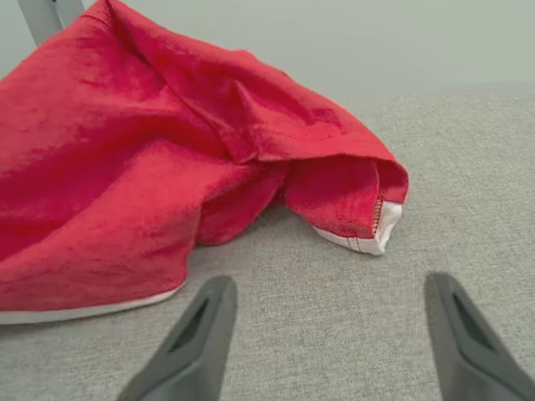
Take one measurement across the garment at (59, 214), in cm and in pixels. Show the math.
Real span ≈ 11.5 cm
Endpoints: (26, 59), (81, 315)
Apparent span = √((81 − 26)² + (315 − 59)²) = 262 px
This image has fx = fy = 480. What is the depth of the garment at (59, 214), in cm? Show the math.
Depth = focal length × real span / apparent span = 480 × 11.5 / 262 = 21.1 cm
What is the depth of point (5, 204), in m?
0.203
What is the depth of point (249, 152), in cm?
23.1
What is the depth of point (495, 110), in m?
0.387
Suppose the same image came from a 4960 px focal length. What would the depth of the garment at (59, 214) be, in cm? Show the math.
Depth = focal length × real span / apparent span = 4960 × 11.5 / 262 = 217.7 cm
